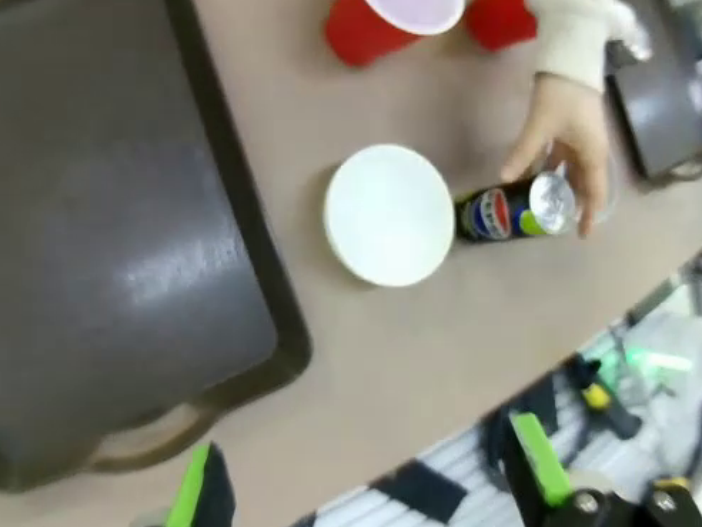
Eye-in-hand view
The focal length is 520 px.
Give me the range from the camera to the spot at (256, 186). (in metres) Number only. 0.378
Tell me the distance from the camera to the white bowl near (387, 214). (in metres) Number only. 0.411
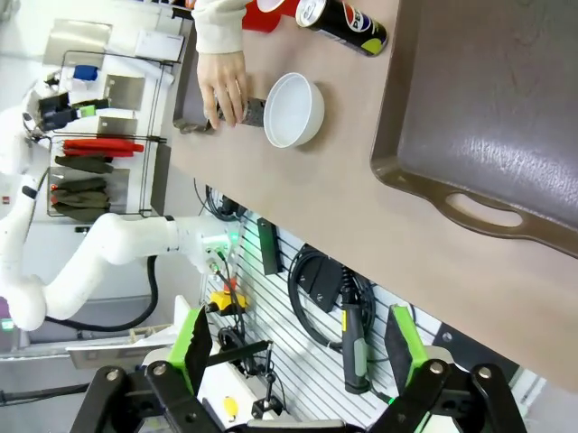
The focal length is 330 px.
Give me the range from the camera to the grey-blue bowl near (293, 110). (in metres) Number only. 0.508
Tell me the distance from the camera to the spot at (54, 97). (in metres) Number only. 0.568
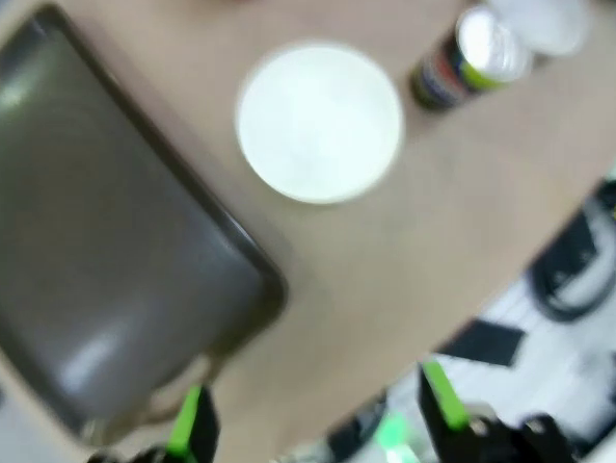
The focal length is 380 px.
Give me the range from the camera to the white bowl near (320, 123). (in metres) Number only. 0.261
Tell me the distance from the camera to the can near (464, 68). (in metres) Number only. 0.199
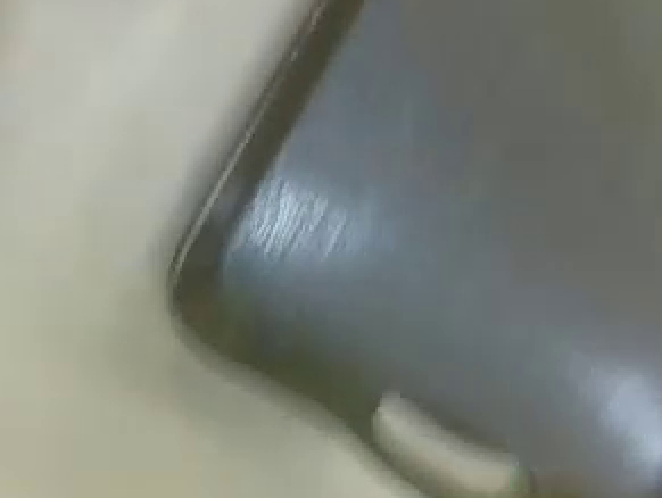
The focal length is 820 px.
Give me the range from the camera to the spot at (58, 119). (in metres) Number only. 0.286
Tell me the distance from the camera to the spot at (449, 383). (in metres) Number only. 0.335
